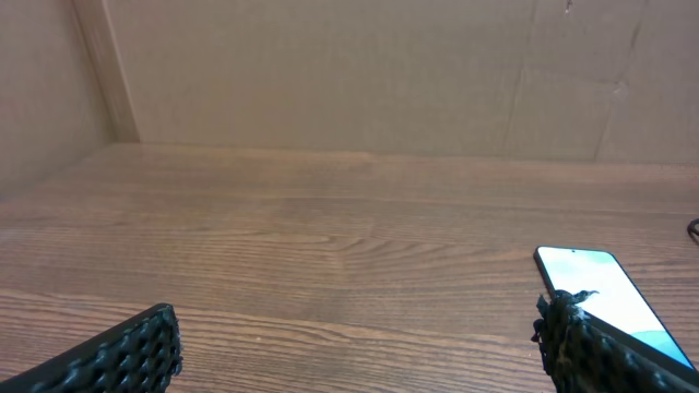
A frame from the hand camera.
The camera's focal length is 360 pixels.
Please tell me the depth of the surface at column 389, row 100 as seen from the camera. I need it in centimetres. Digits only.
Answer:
57.9
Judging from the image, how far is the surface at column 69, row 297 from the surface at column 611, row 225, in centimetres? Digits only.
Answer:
58.0
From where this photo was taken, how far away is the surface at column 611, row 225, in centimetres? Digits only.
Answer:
41.6
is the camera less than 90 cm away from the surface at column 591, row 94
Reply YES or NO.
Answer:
YES
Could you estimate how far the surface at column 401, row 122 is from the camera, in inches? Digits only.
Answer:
23.4
